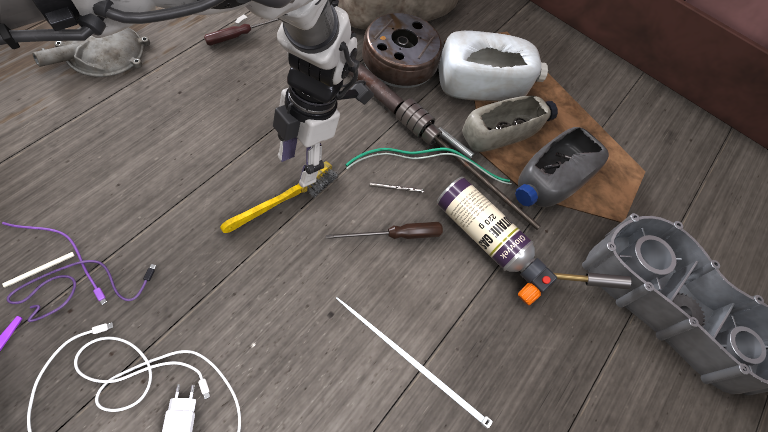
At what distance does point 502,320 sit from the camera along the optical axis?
2.603ft

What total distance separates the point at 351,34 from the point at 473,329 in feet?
1.559

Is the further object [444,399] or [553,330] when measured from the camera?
[553,330]

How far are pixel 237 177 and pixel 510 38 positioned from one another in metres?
0.594

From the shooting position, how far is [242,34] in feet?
3.294

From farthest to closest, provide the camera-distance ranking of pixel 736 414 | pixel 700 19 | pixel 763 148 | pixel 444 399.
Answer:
pixel 763 148 → pixel 700 19 → pixel 736 414 → pixel 444 399

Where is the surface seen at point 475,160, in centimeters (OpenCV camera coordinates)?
(17.4, -10.5, 93.9)

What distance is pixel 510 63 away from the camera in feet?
3.455

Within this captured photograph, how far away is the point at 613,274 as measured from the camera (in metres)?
0.810

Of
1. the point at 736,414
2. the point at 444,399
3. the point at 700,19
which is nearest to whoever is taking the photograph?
the point at 444,399

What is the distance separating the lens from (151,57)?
37.06 inches

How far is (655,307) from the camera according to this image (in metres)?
0.790

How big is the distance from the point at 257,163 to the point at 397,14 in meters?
0.433

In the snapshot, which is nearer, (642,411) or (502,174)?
(642,411)

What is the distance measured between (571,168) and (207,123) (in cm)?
65.7

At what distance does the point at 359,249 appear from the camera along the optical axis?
0.816 metres

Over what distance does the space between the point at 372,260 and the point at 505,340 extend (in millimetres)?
245

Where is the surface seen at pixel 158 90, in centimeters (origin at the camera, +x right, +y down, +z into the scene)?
(-41.4, -23.0, 90.7)

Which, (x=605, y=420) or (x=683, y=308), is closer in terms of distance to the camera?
(x=605, y=420)

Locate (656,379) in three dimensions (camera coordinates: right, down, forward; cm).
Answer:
(43.2, 25.9, 78.5)

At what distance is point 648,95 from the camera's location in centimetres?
109.8

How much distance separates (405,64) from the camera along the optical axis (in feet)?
3.114

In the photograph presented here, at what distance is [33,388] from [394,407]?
0.480 meters
